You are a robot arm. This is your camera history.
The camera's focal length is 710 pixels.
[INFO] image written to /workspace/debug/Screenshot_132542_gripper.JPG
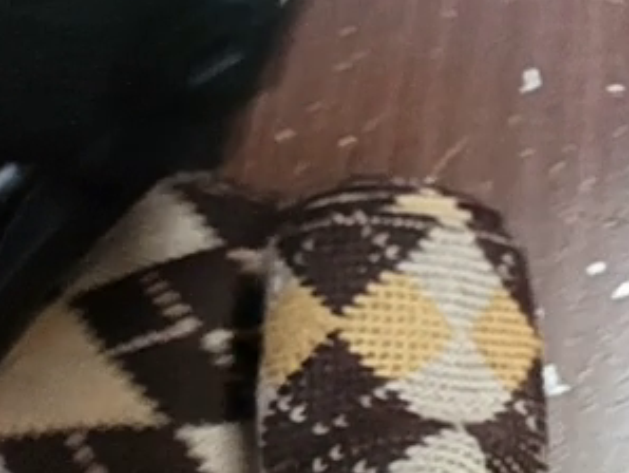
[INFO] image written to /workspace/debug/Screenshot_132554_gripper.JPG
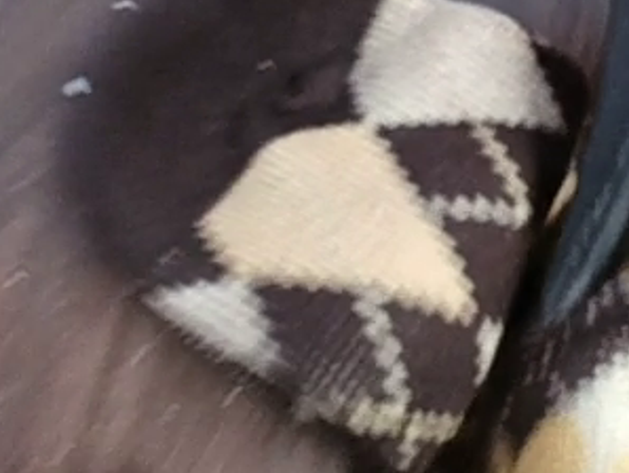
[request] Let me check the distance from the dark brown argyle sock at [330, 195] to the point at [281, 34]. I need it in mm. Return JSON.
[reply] {"value_mm": 40}
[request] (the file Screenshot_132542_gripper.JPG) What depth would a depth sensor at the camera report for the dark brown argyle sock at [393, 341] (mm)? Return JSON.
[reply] {"value_mm": 94}
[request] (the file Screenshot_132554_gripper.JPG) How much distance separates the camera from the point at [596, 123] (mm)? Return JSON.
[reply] {"value_mm": 98}
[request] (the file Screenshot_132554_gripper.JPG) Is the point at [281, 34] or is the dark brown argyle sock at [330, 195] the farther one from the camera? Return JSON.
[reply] {"value": "point at [281, 34]"}
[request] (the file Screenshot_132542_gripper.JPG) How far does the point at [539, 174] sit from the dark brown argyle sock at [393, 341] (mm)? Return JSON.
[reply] {"value_mm": 68}
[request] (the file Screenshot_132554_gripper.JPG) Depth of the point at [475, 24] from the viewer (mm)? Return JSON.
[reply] {"value_mm": 118}
